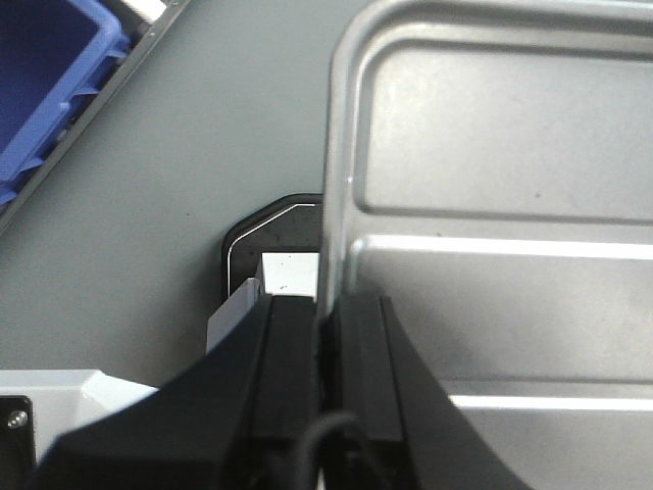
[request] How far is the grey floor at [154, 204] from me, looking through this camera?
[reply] Around 939 mm.
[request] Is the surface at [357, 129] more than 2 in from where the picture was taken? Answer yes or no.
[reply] yes
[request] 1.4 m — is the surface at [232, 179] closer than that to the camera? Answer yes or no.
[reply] yes
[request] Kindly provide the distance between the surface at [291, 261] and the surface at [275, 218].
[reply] Somewhere around 98 mm.
